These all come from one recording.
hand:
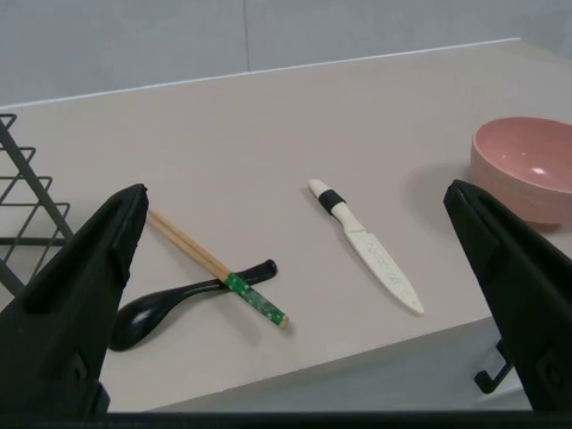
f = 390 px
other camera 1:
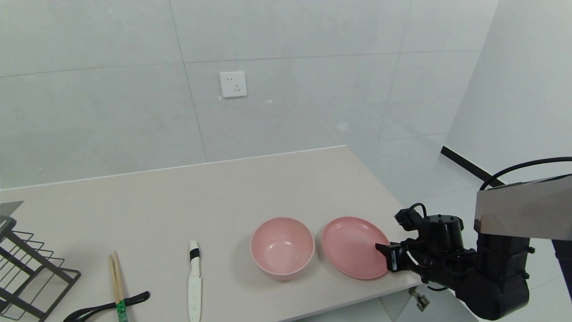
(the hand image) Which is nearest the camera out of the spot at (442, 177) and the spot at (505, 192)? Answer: The spot at (505, 192)
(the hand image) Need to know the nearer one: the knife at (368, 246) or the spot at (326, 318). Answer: The spot at (326, 318)
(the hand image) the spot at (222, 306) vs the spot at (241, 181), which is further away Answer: The spot at (241, 181)
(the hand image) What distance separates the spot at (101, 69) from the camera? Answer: About 686 mm
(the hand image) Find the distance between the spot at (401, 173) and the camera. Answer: About 506 mm
